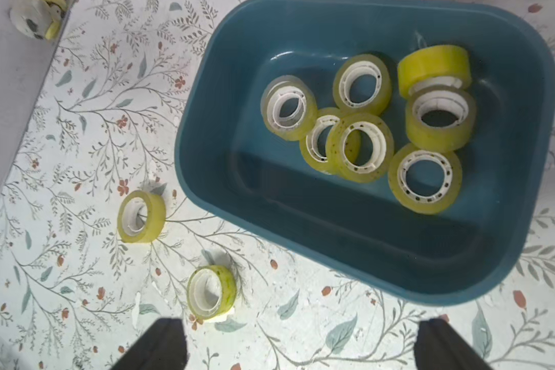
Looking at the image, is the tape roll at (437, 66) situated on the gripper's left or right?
right
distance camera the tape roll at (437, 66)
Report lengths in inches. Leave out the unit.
8.8
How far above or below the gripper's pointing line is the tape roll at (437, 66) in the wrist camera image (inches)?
up by 1.2
